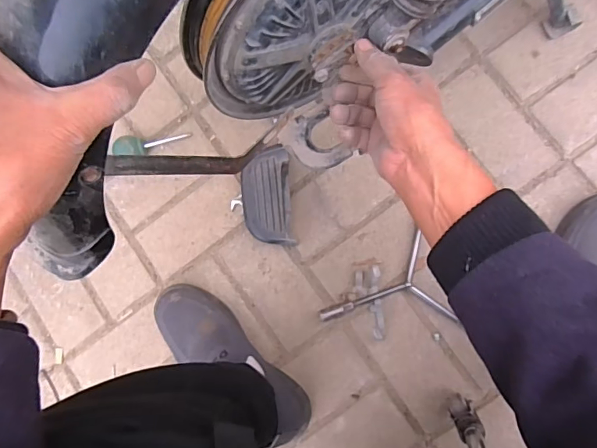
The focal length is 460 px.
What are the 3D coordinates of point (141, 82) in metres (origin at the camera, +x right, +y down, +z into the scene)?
(-0.086, -0.078, 0.247)

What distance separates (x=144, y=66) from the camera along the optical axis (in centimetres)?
24.9

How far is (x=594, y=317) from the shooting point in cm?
24.8

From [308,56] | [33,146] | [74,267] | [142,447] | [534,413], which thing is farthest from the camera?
[308,56]

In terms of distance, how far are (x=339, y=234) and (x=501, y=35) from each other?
38.9 centimetres

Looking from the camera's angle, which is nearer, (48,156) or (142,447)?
(48,156)

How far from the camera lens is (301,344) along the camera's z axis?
2.308 ft

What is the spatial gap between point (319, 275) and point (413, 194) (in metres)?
0.38

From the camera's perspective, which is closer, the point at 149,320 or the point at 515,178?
the point at 515,178

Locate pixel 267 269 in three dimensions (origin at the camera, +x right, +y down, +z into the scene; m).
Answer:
(-0.048, 0.067, 0.713)

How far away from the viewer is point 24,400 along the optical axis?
0.22 meters

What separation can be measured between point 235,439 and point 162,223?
45.4 cm

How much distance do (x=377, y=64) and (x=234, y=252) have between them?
436 millimetres

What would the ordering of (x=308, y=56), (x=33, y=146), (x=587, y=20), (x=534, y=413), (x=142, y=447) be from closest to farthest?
1. (x=33, y=146)
2. (x=534, y=413)
3. (x=142, y=447)
4. (x=308, y=56)
5. (x=587, y=20)

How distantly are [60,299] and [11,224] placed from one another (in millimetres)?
625

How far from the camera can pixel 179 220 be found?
2.426ft

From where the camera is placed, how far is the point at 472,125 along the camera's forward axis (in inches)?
26.75

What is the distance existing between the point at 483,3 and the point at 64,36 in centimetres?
36.8

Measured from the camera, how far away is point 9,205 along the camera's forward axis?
0.21 m

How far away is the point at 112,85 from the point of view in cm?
23.2

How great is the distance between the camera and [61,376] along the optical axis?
765 mm

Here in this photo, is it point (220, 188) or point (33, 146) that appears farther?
point (220, 188)

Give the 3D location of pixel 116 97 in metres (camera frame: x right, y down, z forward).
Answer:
(-0.093, -0.065, 0.233)
